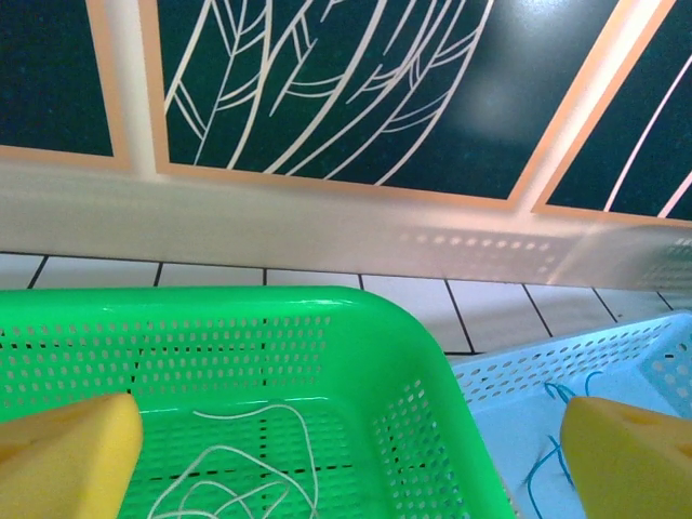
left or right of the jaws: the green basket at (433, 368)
Hmm, right.
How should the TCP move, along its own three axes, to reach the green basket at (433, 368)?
Move the gripper 5.5 cm to the right, 11.1 cm down and 14.8 cm forward.
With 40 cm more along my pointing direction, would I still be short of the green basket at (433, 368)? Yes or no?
No
